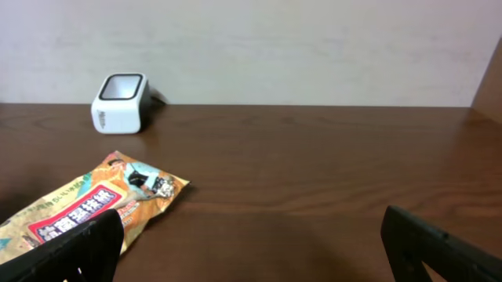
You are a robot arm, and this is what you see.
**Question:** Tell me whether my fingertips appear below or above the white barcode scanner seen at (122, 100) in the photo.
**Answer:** below

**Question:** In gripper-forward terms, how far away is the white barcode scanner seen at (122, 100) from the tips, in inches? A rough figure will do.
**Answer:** 15

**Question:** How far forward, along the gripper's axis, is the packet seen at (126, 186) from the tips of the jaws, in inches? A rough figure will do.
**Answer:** 7

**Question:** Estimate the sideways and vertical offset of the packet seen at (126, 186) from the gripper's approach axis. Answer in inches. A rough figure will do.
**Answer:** 6 to the left, 4 down

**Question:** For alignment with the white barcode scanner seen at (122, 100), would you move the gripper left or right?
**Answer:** left

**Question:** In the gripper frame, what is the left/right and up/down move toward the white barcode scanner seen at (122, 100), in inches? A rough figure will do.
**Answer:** 9 to the left, 2 down

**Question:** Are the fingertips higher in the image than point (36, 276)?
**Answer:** yes

